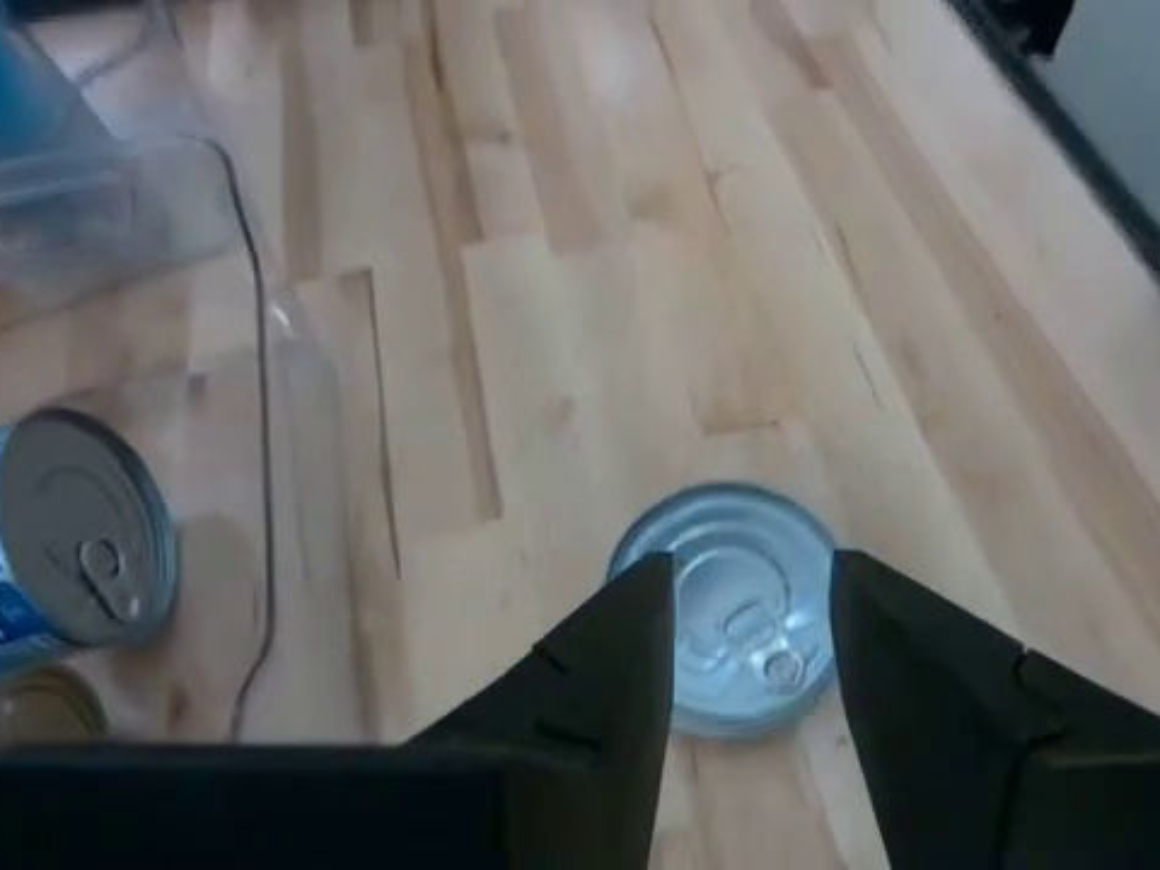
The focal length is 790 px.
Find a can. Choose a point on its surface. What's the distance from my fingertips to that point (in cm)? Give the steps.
Where the fingertips would meet: pixel (758, 578), depth: about 11.0 cm
Can: pixel (42, 552), depth: about 24.5 cm
Ahead = object depth - fingertip depth = 24.5 - 11.0 = 13.5 cm
Right of the fingertips: about -21.4 cm
Down from the fingertips: about 1.6 cm
Straight-line distance = sqrt(ahead^2 + right^2 + down^2) = sqrt(13.5^2 + (-21.4)^2 + 1.6^2) = 25.4 cm
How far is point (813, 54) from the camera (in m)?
0.46
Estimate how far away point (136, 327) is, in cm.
37.4
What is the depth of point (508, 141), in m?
0.43
